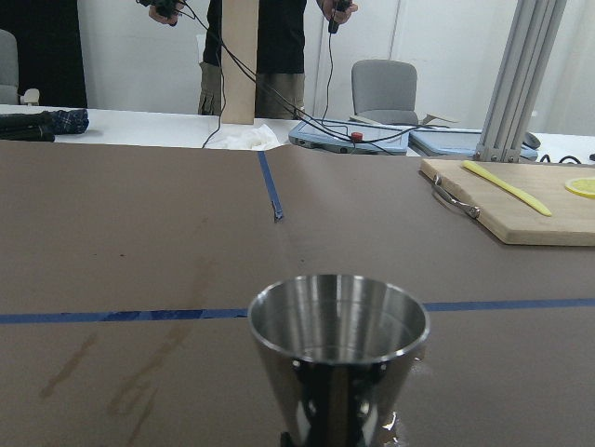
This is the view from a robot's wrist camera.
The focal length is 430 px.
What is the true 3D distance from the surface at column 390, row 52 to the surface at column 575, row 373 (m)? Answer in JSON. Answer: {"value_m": 2.520}
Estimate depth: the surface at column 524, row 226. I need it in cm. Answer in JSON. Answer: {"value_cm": 45.5}
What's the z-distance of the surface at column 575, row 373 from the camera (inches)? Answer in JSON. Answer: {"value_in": 11.3}
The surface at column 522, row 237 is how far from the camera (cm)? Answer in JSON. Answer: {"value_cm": 44.7}
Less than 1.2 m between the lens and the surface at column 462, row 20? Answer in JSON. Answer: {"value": false}
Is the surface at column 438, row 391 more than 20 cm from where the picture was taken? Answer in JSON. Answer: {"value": true}
